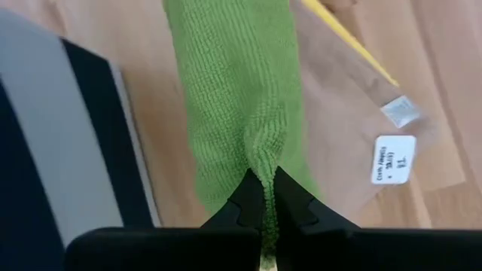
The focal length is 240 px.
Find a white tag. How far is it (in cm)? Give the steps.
Position in the image: (394, 155)
Endpoints: (391, 184), (396, 135)
Size in the image = √((396 − 391)² + (184 − 135)²) = 49 px
Physical size ≈ 5.2 cm
Distance = focal length × physical size ÷ size in the image = 240 × 5.2 ÷ 49 = 25.5 cm
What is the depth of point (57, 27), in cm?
29.1
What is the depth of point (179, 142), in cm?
28.6
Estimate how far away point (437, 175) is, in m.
0.25
